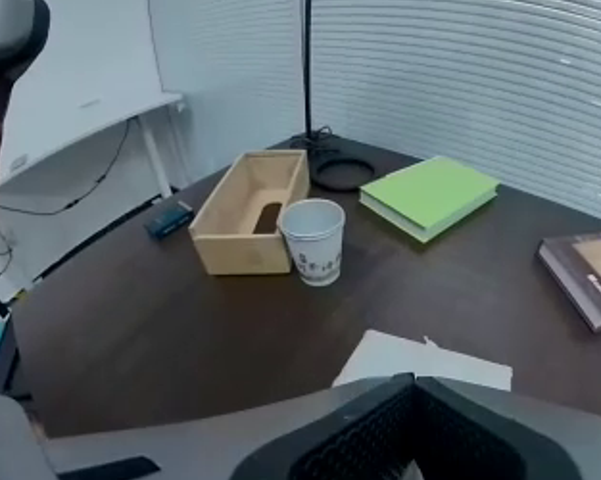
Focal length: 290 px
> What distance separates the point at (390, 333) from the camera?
12.2 in
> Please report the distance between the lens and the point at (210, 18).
39.4 in
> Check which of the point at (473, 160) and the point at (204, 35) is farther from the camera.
the point at (204, 35)
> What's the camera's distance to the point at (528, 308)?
11.2 in
